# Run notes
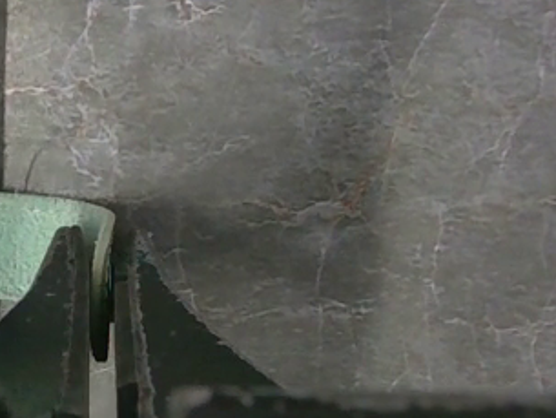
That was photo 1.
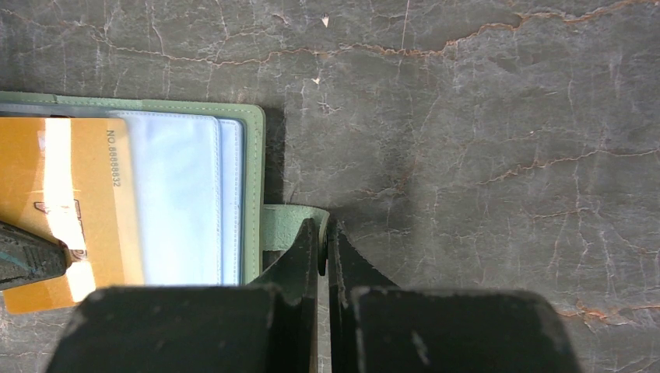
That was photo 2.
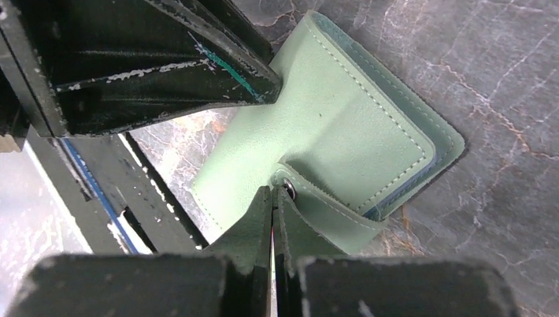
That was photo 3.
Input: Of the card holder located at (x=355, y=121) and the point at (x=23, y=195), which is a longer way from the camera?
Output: The point at (x=23, y=195).
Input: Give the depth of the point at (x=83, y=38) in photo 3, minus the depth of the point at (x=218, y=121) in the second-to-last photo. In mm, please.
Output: -40mm.
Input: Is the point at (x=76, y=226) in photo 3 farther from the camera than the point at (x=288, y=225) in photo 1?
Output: Yep.
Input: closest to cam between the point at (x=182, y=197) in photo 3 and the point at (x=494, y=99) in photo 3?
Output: The point at (x=494, y=99) in photo 3.
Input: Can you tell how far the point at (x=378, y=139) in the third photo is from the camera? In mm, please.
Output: 120mm.
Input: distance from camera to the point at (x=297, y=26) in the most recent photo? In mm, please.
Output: 133mm.
